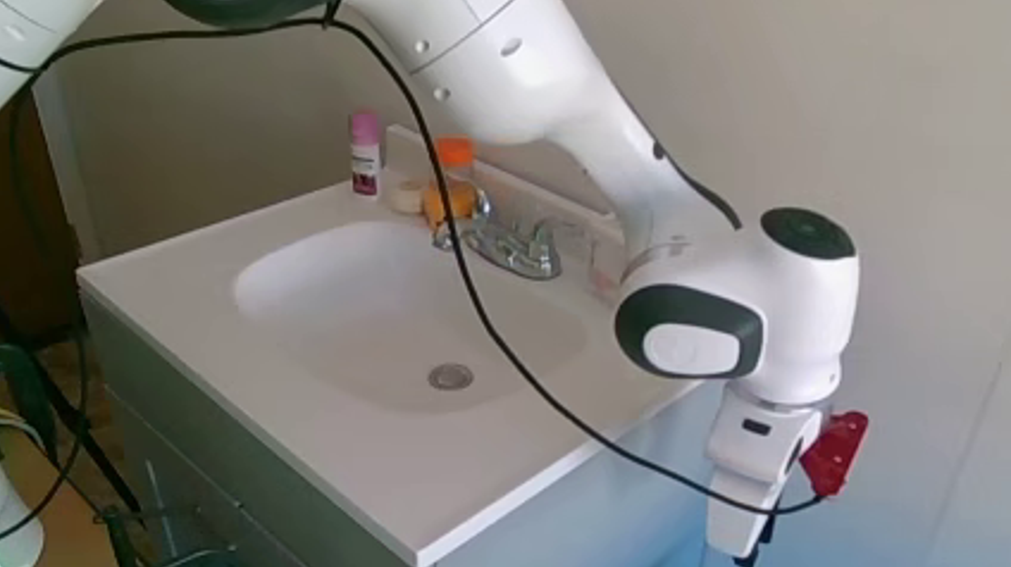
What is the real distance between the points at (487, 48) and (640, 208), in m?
0.23
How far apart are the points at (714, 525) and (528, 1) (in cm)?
40.8
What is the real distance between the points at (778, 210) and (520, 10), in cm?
23.2
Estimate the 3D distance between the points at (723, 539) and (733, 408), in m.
0.10
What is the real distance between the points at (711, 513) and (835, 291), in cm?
19.6
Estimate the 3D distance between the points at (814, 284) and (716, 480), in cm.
16.8
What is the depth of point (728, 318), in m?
0.65
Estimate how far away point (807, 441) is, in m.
0.72
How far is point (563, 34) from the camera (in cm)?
56.5
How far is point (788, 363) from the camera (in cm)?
68.5
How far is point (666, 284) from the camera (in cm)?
65.8
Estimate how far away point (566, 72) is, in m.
0.57
